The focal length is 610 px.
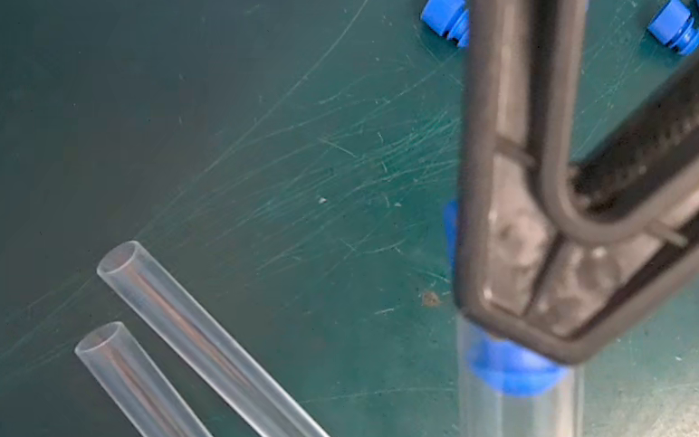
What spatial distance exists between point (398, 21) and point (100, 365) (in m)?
0.15

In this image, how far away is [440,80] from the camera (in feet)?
0.77

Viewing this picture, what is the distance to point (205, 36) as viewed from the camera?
0.24m

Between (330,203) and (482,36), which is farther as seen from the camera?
(330,203)

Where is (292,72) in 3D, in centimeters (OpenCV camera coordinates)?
(-1.7, -4.8, 23.7)

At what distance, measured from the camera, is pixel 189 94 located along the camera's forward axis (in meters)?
0.24

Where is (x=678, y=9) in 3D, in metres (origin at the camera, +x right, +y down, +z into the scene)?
(0.133, -0.081, 0.226)

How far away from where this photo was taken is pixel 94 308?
0.734ft

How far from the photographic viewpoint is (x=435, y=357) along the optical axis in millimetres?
214

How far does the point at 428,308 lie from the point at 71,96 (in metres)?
0.14

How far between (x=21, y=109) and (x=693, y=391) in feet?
0.83

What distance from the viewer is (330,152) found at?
0.755 ft

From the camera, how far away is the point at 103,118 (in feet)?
0.78

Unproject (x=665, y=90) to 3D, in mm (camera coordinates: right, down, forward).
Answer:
(32, -12, 57)

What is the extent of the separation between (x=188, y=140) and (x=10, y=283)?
6.7 cm

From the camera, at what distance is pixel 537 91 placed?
0.194 ft

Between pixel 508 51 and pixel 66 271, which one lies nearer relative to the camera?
pixel 508 51

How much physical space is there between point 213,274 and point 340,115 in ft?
0.22

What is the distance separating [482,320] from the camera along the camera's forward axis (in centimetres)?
6.9
